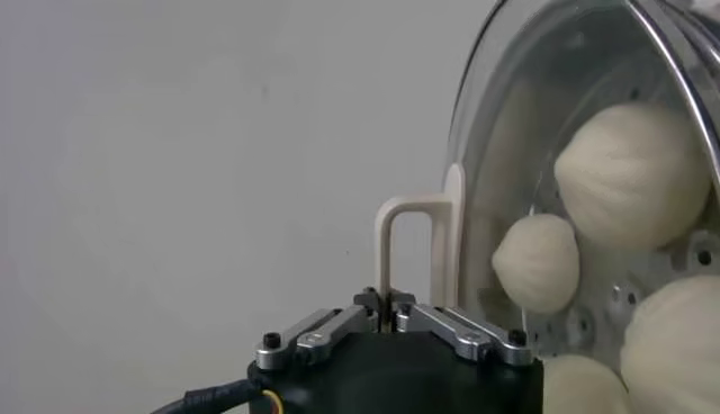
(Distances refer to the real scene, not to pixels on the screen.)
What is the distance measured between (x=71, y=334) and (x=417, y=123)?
0.606 m

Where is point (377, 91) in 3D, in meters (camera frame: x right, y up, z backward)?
(0.019, 0.166, -0.517)

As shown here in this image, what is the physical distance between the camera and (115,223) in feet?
1.748

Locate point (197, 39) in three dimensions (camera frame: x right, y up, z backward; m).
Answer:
(-0.226, 0.232, -0.500)

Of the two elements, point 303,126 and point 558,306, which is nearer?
point 558,306

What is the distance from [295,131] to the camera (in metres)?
0.522

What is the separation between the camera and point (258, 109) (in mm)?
516

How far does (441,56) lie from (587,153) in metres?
0.361

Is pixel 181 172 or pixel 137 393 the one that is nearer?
pixel 181 172

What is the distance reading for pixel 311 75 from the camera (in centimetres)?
51.2

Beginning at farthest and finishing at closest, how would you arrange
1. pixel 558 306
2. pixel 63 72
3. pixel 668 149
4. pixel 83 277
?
1. pixel 83 277
2. pixel 63 72
3. pixel 558 306
4. pixel 668 149

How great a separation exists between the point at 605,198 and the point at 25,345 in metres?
0.761

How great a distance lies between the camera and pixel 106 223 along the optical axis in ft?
1.746

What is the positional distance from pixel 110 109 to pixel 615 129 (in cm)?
58.7

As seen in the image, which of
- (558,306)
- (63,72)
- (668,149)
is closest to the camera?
(668,149)

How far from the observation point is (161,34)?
49.8 centimetres

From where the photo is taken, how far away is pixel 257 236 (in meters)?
0.542

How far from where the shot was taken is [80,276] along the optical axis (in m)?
0.541

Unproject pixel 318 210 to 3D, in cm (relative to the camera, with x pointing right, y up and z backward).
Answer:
(-6.5, -0.1, -53.8)

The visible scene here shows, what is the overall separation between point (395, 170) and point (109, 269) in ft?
1.462

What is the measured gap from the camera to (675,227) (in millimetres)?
182

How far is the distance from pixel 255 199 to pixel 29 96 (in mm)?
336

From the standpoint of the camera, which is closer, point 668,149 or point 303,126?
point 668,149
